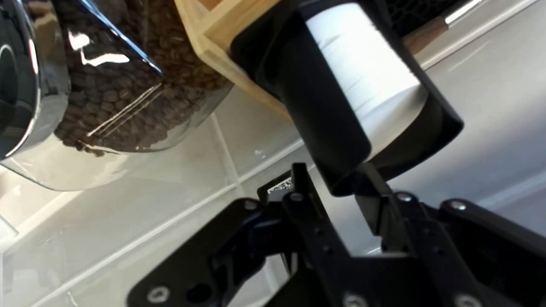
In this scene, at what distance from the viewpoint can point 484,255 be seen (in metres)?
0.109

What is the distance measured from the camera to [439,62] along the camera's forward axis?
0.756 feet

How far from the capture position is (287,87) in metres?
0.159

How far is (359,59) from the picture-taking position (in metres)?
0.138

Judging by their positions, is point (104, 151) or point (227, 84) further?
point (227, 84)

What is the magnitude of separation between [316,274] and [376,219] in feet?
0.239

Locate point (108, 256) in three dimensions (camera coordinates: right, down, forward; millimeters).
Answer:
(-193, 117, 362)

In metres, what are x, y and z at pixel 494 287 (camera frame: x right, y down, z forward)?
(0.074, 0.045, 0.106)

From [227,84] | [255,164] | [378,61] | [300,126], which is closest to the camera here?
[378,61]

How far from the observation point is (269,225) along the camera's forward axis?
117mm

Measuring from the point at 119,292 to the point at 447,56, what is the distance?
0.390 meters

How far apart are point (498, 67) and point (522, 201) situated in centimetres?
9.0

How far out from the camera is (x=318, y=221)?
4.02 inches

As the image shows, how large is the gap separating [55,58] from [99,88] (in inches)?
1.19

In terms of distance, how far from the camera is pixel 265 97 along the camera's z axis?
0.195 metres

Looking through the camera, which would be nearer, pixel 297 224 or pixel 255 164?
pixel 297 224

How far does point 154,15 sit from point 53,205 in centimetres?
35.2

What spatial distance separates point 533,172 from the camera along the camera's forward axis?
0.193 metres

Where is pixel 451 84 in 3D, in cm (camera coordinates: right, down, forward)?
(12.6, -5.0, 22.4)

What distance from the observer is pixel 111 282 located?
352mm

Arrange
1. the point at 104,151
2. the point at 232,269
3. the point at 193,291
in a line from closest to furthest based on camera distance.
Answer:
1. the point at 193,291
2. the point at 232,269
3. the point at 104,151

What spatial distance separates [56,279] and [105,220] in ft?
0.363
